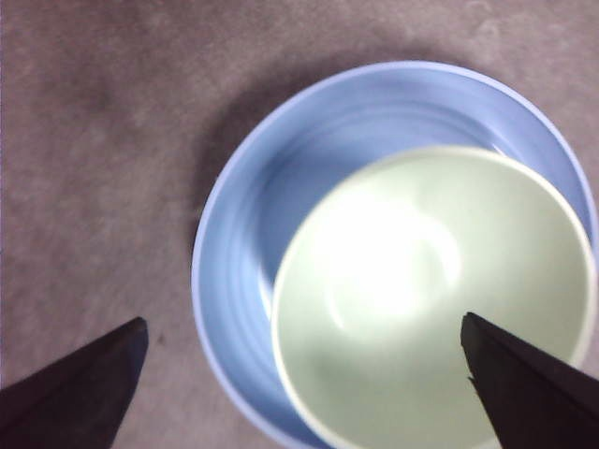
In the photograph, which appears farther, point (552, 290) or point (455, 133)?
point (455, 133)

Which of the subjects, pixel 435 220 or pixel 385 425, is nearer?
pixel 385 425

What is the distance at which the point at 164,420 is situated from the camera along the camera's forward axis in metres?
0.225

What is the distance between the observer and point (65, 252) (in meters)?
0.207

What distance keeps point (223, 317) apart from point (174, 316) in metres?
0.031

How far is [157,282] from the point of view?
0.703 ft

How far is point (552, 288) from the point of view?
18.8 cm

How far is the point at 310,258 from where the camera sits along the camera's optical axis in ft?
0.621

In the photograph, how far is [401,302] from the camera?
0.224m

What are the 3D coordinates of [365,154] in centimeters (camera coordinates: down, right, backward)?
(-3.5, 2.9, -21.1)

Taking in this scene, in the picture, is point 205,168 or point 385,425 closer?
point 385,425

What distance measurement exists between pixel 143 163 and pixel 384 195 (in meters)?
0.116

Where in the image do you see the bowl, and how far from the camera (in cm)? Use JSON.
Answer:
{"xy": [427, 299], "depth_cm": 22.3}

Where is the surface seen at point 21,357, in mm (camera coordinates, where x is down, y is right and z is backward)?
(66, -141, -212)

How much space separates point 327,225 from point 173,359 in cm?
11.1

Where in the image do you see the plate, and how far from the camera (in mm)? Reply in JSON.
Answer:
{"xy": [243, 243], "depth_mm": 205}

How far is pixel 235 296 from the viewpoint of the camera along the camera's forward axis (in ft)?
0.682

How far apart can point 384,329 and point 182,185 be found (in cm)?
12.6

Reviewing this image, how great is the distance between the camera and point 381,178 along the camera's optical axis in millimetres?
169
